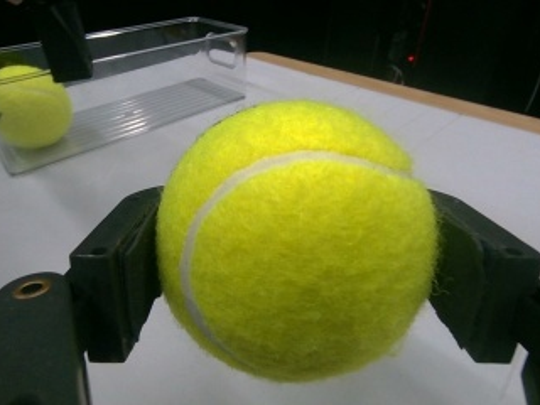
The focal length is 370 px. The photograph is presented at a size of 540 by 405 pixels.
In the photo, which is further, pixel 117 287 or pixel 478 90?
pixel 478 90

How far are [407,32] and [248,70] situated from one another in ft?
5.06

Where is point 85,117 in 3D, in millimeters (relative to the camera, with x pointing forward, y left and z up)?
(290, 149, 69)

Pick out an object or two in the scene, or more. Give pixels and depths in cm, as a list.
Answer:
- ball (297, 242): 5.6 cm

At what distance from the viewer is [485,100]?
4.874 ft

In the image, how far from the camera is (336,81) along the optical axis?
1.511 feet

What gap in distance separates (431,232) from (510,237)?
0.060 feet

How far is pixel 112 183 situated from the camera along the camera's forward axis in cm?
26.8

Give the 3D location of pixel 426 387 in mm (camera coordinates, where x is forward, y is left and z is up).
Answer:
(153, -64, -77)

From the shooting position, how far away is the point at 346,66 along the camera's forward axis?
1.43 m

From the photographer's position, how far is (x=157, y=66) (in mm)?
315

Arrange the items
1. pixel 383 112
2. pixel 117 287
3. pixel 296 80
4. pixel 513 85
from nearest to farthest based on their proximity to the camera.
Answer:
pixel 117 287 < pixel 383 112 < pixel 296 80 < pixel 513 85

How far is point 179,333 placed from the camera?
0.17m

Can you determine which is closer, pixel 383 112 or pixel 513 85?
pixel 383 112

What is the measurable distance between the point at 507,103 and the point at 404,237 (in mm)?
1661

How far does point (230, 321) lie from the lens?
6.2 centimetres

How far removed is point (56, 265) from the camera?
202 mm

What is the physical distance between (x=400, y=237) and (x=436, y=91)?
1.84 meters
